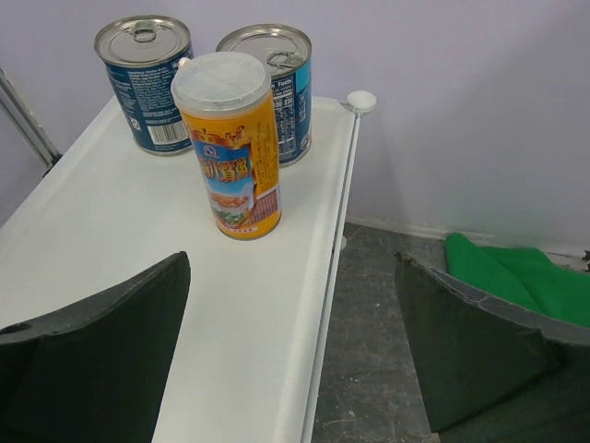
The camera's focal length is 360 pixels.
Question: Fingertips: closer than 20 cm to the yellow can located at column 222, row 94?
Options: No | Yes
Answer: Yes

